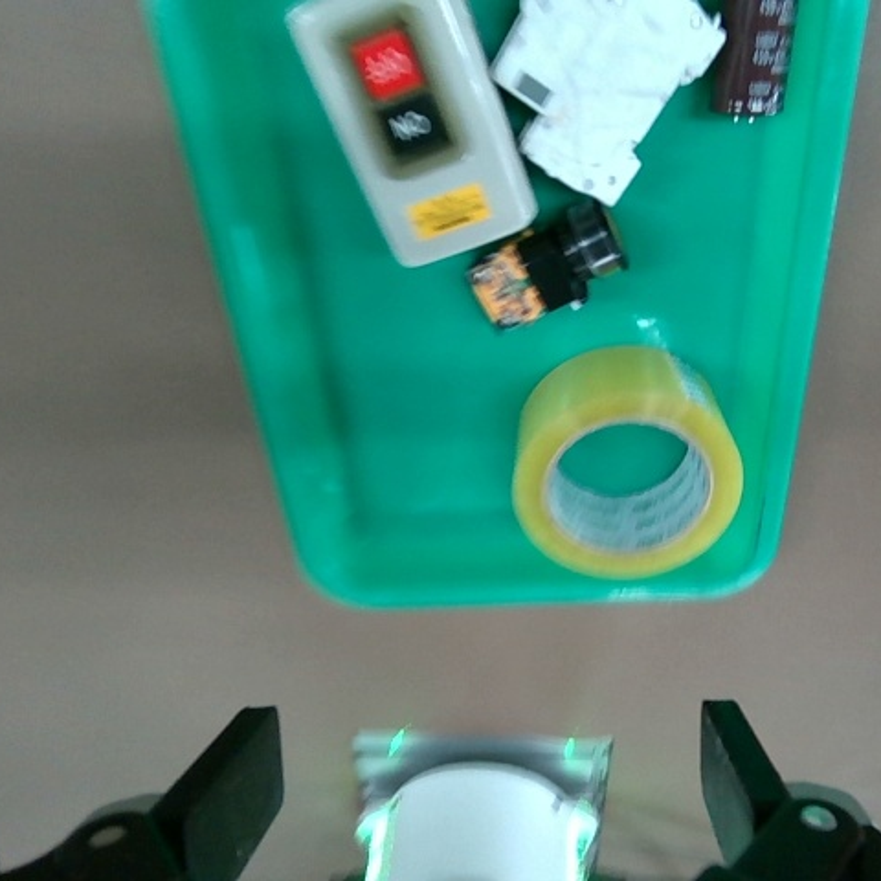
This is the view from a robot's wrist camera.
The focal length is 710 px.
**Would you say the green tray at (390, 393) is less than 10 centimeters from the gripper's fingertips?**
Nope.

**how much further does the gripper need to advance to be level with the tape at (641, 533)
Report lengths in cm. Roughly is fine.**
21 centimeters.

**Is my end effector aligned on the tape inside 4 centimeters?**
Nope.

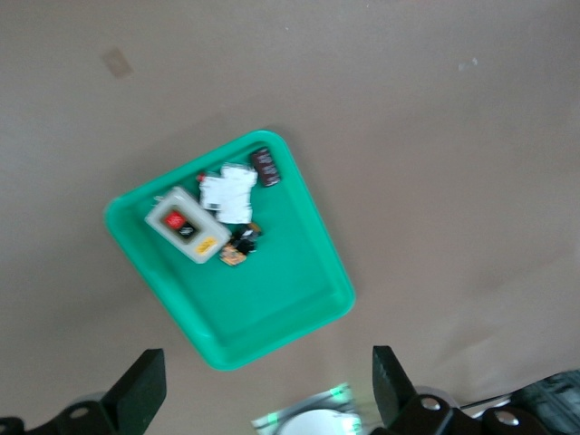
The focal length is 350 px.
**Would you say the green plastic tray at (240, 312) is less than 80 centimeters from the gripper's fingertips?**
Yep.

